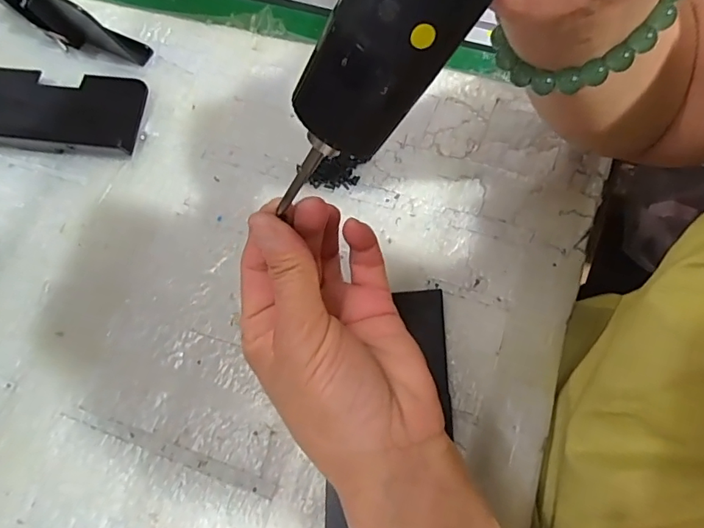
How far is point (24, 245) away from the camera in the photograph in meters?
0.36

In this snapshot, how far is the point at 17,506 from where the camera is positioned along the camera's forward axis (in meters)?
0.30

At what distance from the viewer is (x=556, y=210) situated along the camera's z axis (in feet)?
1.13

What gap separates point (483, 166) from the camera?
0.36 meters

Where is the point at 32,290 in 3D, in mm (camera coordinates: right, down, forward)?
(-228, 19, 345)

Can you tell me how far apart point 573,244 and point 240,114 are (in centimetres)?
26.9

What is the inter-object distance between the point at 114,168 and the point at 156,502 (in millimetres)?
244

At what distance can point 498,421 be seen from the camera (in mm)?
298

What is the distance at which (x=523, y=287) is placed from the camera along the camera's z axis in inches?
12.78

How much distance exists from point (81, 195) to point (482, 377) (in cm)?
32.2

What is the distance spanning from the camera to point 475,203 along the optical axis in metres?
0.35

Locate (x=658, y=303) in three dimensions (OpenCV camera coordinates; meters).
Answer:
(0.125, 0.016, 0.198)

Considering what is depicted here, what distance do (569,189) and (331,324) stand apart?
0.804 ft

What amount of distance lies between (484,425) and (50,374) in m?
0.28

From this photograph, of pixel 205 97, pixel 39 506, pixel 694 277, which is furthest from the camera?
pixel 205 97

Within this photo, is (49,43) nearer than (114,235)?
No

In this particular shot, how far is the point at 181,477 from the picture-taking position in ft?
0.97

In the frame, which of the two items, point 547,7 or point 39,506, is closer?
point 547,7

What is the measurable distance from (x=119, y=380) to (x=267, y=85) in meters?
0.25

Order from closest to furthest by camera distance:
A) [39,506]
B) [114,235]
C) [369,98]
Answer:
[369,98]
[39,506]
[114,235]

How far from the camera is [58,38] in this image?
0.42 m

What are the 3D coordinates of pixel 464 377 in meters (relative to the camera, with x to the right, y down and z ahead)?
(0.071, 0.072, 0.307)
